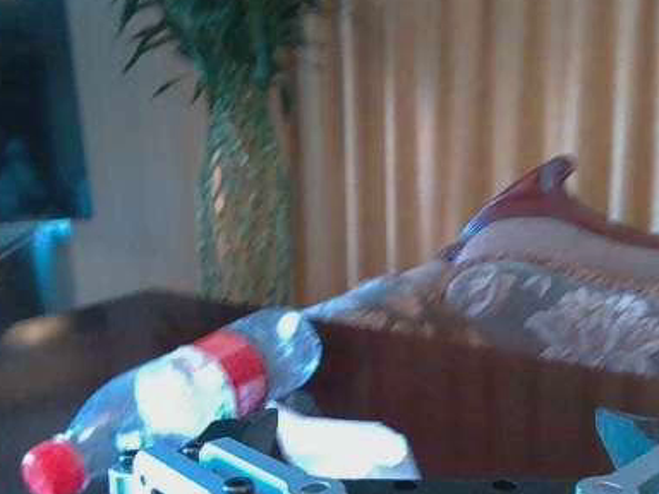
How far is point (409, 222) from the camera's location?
261.0 cm

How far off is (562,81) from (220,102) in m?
1.102

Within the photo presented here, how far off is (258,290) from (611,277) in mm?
1222

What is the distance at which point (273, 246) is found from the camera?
2.274m

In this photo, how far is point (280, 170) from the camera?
2234 millimetres

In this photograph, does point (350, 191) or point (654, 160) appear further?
point (350, 191)

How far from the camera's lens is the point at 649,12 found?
195.2cm

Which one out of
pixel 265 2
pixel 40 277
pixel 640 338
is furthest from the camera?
pixel 40 277

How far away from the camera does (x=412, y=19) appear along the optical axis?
8.098 ft

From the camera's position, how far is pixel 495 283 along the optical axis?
60.22 inches

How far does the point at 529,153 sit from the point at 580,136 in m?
0.193

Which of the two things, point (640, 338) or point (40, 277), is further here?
point (40, 277)

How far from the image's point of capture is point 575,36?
2.102 metres

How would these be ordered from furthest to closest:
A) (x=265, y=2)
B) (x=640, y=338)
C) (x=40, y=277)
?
(x=40, y=277), (x=265, y=2), (x=640, y=338)

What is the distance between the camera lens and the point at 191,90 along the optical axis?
117.36 inches

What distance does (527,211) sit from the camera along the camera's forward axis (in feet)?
5.660

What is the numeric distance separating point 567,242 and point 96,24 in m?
2.003

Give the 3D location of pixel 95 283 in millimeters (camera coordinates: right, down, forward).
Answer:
(-921, 148, 2782)

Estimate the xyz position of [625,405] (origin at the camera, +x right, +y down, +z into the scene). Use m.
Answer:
(0.203, 0.109, 0.439)

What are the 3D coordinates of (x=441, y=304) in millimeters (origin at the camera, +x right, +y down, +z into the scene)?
(275, 140, 1616)

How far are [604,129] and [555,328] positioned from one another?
3.112 feet

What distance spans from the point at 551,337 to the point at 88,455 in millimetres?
1224

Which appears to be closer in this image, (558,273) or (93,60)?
(558,273)
